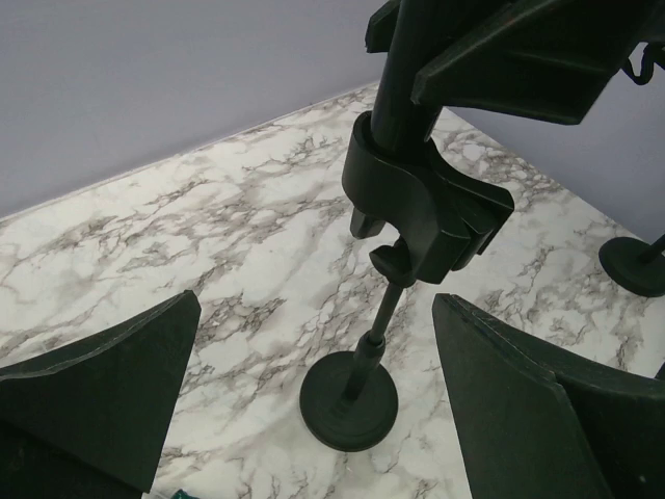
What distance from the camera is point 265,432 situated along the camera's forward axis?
1.399 ft

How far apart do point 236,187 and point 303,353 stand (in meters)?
0.299

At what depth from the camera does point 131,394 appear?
103 mm

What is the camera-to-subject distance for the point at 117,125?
58.4 centimetres

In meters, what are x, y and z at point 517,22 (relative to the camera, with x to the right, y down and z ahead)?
(0.069, -0.087, 0.151)

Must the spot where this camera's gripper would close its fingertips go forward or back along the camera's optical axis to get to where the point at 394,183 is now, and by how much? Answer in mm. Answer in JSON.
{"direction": "forward", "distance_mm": 64}

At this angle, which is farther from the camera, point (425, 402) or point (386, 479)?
point (425, 402)

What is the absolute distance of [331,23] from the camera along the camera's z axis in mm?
718

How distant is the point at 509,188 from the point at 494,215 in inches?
22.74

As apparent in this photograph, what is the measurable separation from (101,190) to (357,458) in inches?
20.49

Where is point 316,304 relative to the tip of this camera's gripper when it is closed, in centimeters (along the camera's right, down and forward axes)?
(-1.8, 4.6, 38.2)

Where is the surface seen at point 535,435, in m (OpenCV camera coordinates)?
(0.037, 0.033, 0.074)

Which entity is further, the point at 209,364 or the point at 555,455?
the point at 209,364

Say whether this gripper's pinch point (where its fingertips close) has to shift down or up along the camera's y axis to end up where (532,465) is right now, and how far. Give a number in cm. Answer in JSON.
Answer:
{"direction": "down", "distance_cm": 2.1}

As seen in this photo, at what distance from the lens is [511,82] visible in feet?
0.549

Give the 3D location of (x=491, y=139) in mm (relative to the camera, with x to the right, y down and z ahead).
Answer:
(314, -230, 811)

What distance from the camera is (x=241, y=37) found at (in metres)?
0.621

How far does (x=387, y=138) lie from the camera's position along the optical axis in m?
0.206

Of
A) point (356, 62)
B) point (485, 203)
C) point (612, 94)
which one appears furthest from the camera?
point (356, 62)

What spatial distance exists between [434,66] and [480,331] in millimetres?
111

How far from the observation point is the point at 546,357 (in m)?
0.085

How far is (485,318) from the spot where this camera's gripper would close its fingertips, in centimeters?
6.0

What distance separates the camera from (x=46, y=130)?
1.724ft

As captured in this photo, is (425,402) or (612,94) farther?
(612,94)

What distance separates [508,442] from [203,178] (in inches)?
25.02

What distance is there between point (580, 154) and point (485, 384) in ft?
2.555

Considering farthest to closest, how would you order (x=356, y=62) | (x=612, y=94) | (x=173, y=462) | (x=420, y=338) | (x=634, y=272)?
1. (x=356, y=62)
2. (x=612, y=94)
3. (x=634, y=272)
4. (x=420, y=338)
5. (x=173, y=462)
